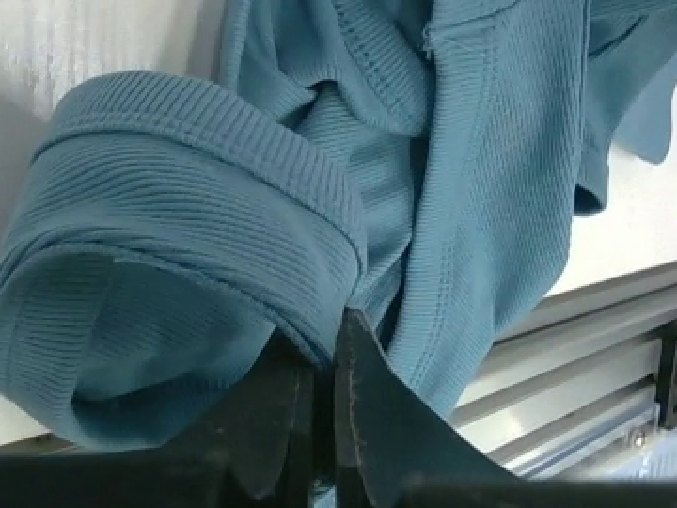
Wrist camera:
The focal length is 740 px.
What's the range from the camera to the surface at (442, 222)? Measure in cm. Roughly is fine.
24cm.

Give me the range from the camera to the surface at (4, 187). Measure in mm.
170mm.

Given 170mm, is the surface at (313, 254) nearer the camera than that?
Yep.

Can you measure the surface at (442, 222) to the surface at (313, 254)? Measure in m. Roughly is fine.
0.13m.

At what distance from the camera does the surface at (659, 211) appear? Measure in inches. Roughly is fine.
17in.

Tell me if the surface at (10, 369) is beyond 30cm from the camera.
Nope.

